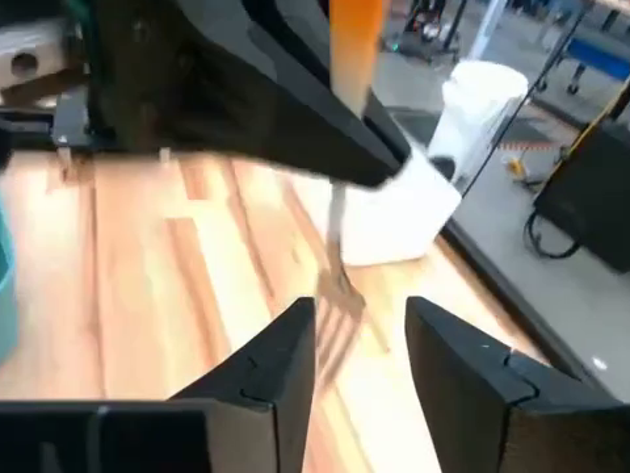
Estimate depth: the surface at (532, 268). 1999 mm
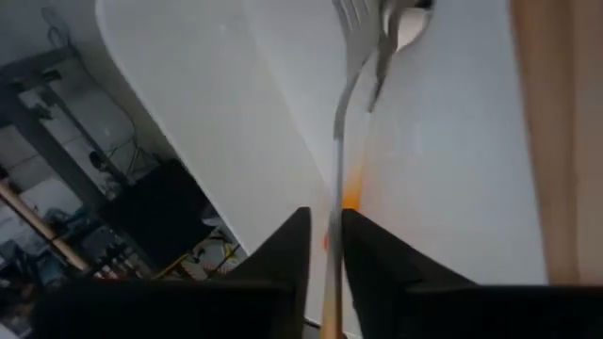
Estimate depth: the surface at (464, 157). 160 mm
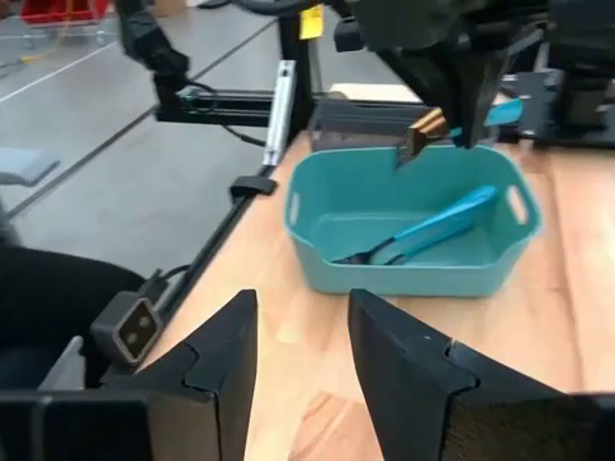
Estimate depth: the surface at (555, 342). 340 mm
